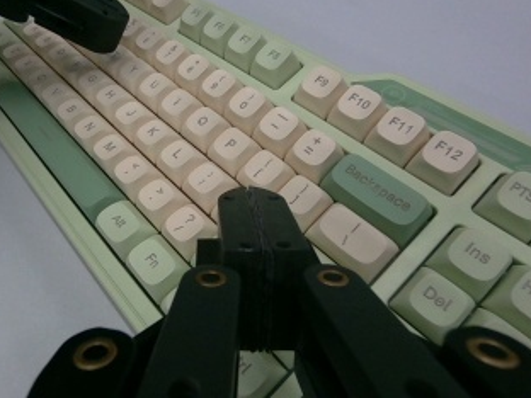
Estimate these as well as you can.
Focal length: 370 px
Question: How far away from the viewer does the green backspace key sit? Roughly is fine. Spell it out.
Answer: five inches

